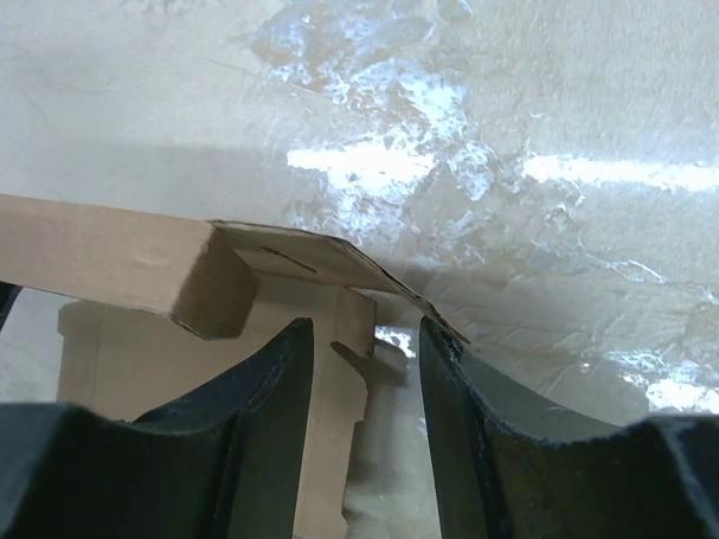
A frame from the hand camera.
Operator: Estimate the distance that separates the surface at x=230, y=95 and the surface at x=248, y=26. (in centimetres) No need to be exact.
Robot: 3
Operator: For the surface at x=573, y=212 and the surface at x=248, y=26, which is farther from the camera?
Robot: surface at x=248, y=26
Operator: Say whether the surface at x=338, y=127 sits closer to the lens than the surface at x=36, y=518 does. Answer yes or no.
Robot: No.
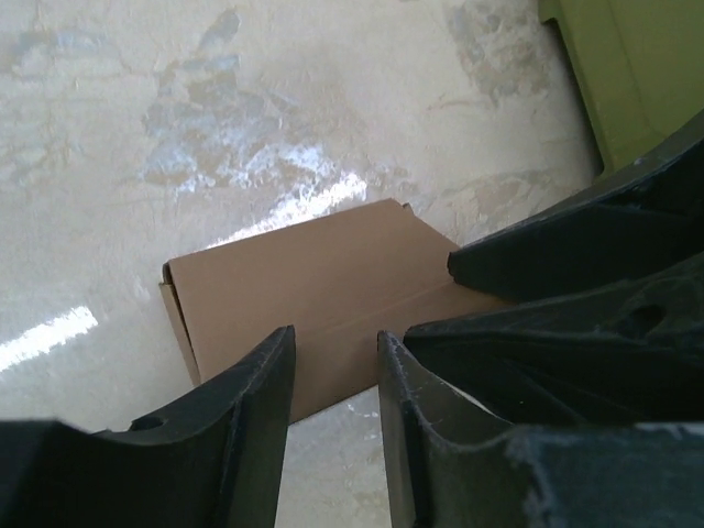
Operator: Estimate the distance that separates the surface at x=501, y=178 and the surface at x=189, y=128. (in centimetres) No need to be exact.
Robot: 21
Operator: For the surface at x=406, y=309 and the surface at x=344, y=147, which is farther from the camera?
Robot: surface at x=344, y=147
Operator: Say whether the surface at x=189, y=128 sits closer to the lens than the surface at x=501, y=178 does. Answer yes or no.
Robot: Yes.
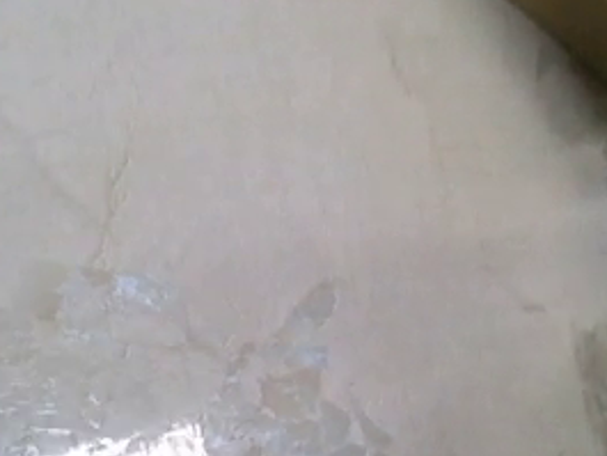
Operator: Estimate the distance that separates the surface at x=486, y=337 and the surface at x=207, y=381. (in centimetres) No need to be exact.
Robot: 15
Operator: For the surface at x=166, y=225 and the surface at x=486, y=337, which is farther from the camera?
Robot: surface at x=486, y=337
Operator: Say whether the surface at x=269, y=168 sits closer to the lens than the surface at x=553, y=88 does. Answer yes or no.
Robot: Yes.
